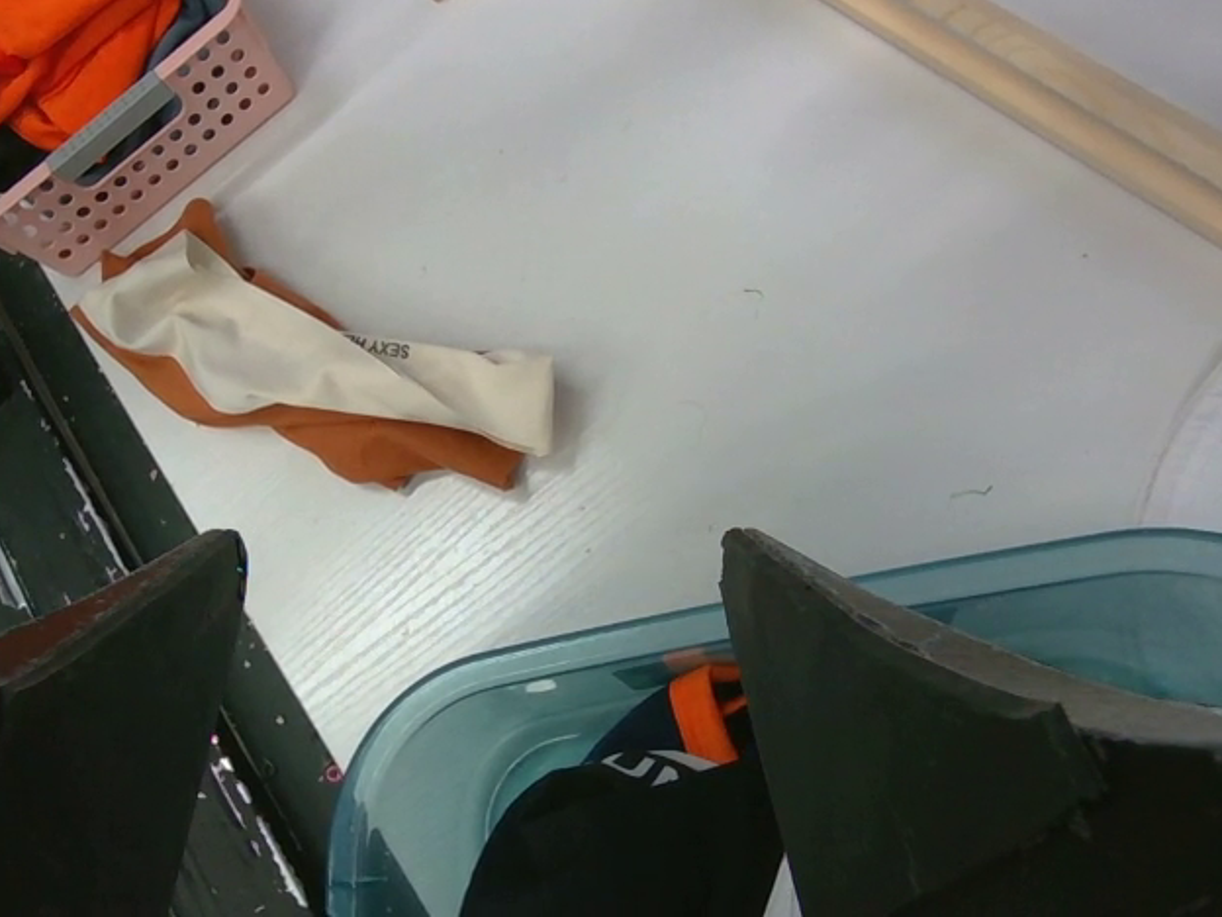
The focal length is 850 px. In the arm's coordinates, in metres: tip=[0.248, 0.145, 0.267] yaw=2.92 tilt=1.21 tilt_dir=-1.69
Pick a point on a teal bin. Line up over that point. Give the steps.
Teal bin: pixel (1174, 614)
Spot straight below the gripper: (609, 639)
Offset right in the image ≈ 0.193 m
Offset up in the image ≈ 0.007 m
Image right, in the arm's axes = (cos(yaw), sin(yaw)) = (cos(2.92), sin(2.92)) = (-0.976, 0.220)
Image up, in the arm's axes = (-sin(yaw), cos(yaw)) = (-0.220, -0.976)
Move = offset right × image right + offset up × image up = 0.193 × (-0.976, 0.220) + 0.007 × (-0.220, -0.976) = (-0.190, 0.036) m
New position = tip + move = (0.248, 0.145) + (-0.190, 0.036) = (0.058, 0.181) m
Distance to move = √((-0.190)² + 0.036²) = 0.193 m
Already lined up (within 0.02 m)? 0.193 ≥ 0.02, so no
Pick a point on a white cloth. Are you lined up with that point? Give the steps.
White cloth: pixel (263, 357)
Spot straight below the gripper: (609, 639)
Offset right in the image ≈ -0.181 m
Offset up in the image ≈ 0.154 m
Image right, in the arm's axes = (cos(yaw), sin(yaw)) = (cos(2.92), sin(2.92)) = (-0.976, 0.220)
Image up, in the arm's axes = (-sin(yaw), cos(yaw)) = (-0.220, -0.976)
Move = offset right × image right + offset up × image up = -0.181 × (-0.976, 0.220) + 0.154 × (-0.220, -0.976) = (0.143, -0.190) m
New position = tip + move = (0.248, 0.145) + (0.143, -0.190) = (0.391, -0.045) m
Distance to move = √(0.143² + (-0.190)²) = 0.238 m
Lined up (within 0.02 m)? 0.238 ≥ 0.02, so no
